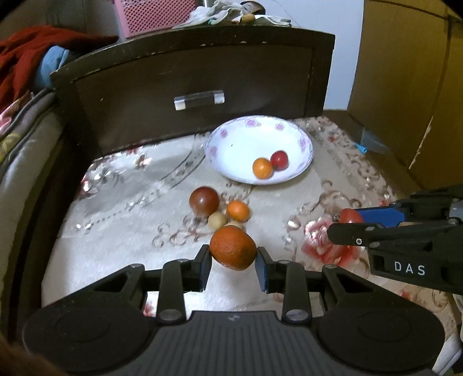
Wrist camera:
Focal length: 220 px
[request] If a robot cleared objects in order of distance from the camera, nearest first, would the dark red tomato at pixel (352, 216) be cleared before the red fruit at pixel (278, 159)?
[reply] yes
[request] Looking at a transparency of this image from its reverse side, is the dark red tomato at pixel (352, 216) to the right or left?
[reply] left
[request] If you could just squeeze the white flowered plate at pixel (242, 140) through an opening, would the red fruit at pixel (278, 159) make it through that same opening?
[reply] yes
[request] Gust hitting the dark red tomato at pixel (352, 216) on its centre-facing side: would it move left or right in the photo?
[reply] right
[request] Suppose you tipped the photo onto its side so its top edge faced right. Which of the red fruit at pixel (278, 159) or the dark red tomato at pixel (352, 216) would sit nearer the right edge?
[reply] the red fruit
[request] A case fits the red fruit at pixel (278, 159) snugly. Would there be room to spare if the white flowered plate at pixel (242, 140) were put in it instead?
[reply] no
